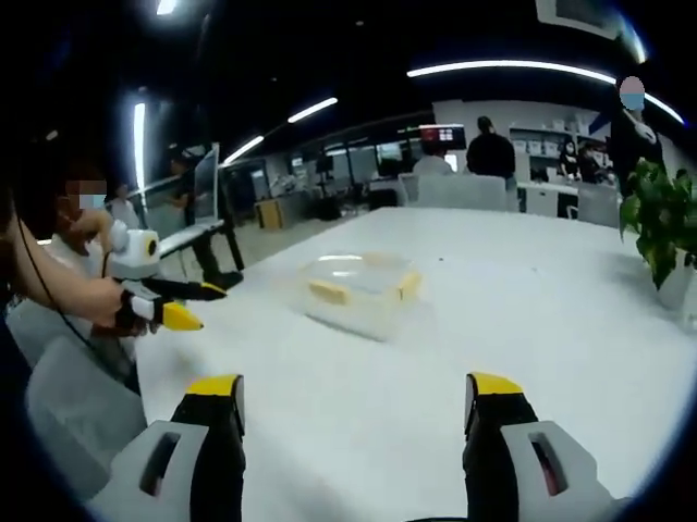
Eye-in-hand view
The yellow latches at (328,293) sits 12 inches from the camera.
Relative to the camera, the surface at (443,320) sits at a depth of 12 inches.
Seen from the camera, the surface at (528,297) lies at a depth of 12 inches.
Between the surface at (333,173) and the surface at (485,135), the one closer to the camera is the surface at (485,135).
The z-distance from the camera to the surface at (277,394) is 9 inches.
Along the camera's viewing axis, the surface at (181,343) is 13 inches out.
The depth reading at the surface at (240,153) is 171 inches.
